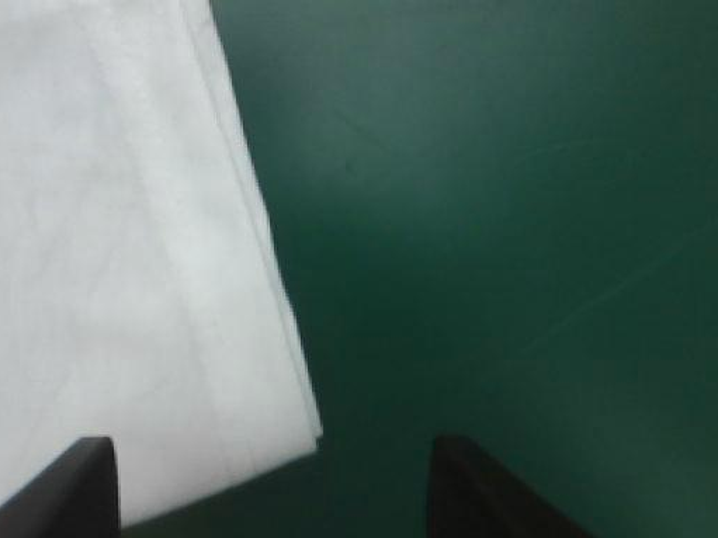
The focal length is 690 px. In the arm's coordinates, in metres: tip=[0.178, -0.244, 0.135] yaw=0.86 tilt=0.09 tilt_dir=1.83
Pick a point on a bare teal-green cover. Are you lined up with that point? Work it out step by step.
Bare teal-green cover: at (505, 210)
Where the gripper would land: (265, 362)
Error right in the image ≈ 0.060 m
Error up in the image ≈ 0.036 m
Image right, in the arm's axes = (cos(yaw), sin(yaw)) = (cos(0.86), sin(0.86)) = (0.652, 0.758)
Image up, in the arm's axes = (-sin(yaw), cos(yaw)) = (-0.758, 0.652)
Move = error right · image right + error up · image up = 0.060 · (0.652, 0.758) + 0.036 · (-0.758, 0.652) = (0.012, 0.069) m
New position = tip + move = (0.178, -0.244) + (0.012, 0.069) = (0.190, -0.175) m
Length of the move = √(0.012² + 0.069²) = 0.070 m
Lined up (within 0.02 m)? 0.070 ≥ 0.02, so no
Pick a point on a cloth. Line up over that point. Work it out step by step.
Cloth: at (11, 254)
Where the gripper would land: (265, 362)
Error right in the image ≈ -0.058 m
Error up in the image ≈ 0.031 m
Image right, in the arm's axes = (cos(yaw), sin(yaw)) = (cos(0.86), sin(0.86)) = (0.652, 0.758)
Image up, in the arm's axes = (-sin(yaw), cos(yaw)) = (-0.758, 0.652)
Move = error right · image right + error up · image up = -0.058 · (0.652, 0.758) + 0.031 · (-0.758, 0.652) = (-0.061, -0.024) m
New position = tip + move = (0.178, -0.244) + (-0.061, -0.024) = (0.117, -0.268) m
Length of the move = √((-0.061)² + (-0.024)²) = 0.066 m
Lined up before moving (within 0.02 m)? 0.066 ≥ 0.02, so no
